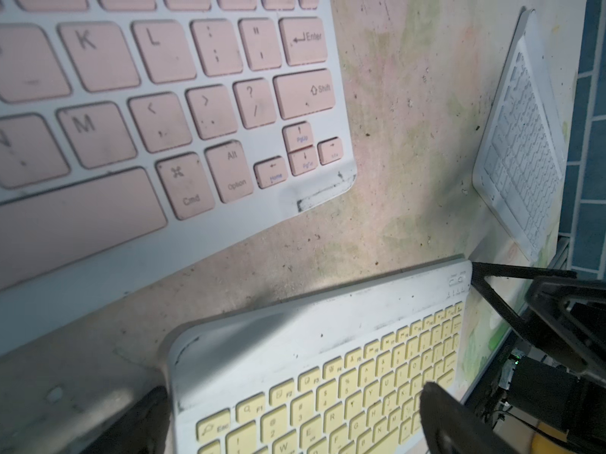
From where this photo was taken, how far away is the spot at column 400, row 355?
183 millimeters.
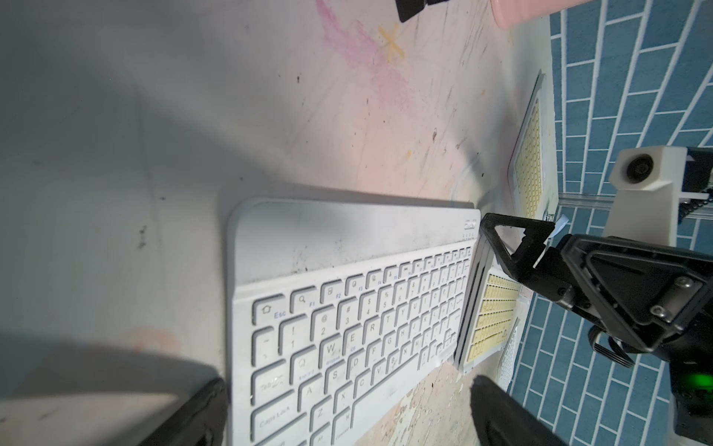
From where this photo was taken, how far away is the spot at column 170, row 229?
74 millimeters.
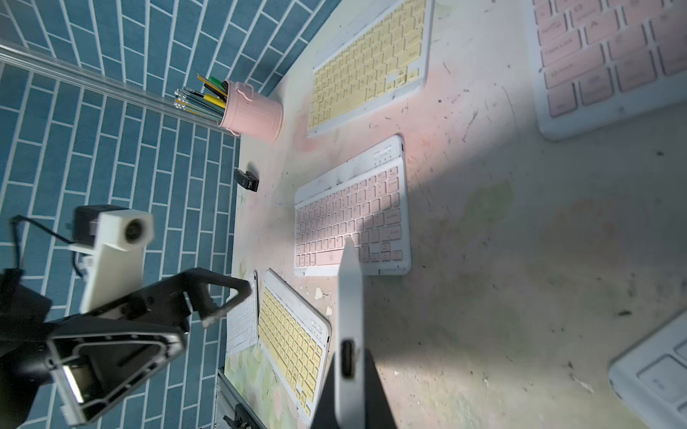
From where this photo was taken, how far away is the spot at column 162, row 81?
643 millimeters.
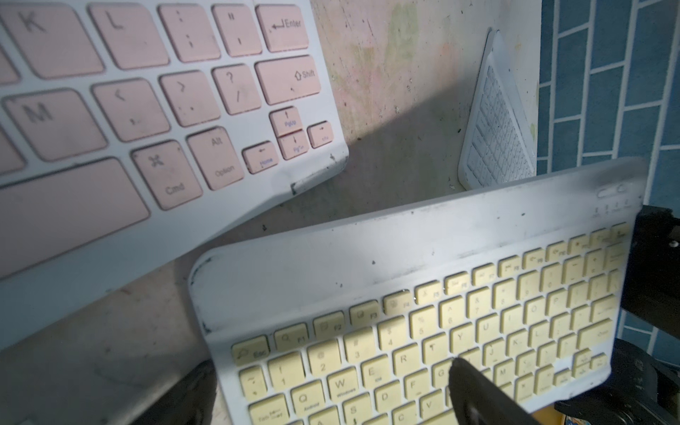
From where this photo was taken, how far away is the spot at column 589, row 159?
436 millimeters.
